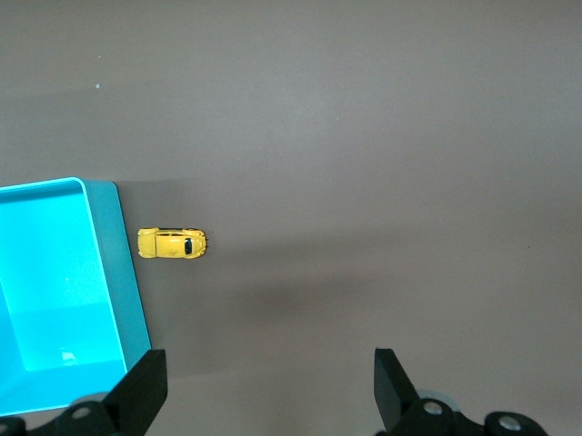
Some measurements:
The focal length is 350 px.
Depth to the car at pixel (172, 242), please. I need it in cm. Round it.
The car at pixel (172, 242) has a depth from the camera of 54 centimeters.
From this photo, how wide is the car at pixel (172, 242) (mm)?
Edge to edge, the car at pixel (172, 242) spans 45 millimeters.
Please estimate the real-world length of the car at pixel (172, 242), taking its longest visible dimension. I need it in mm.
End to end, the car at pixel (172, 242) spans about 106 millimeters.
